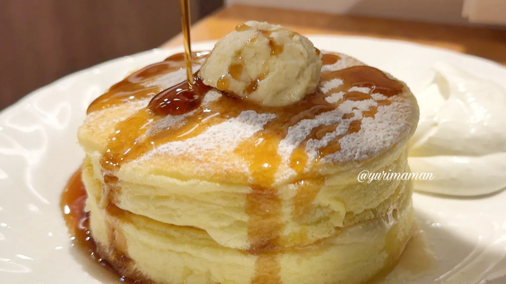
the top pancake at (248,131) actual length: 0.12m
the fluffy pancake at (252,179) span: 0.11m
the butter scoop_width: 0.04m
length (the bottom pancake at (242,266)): 0.11m
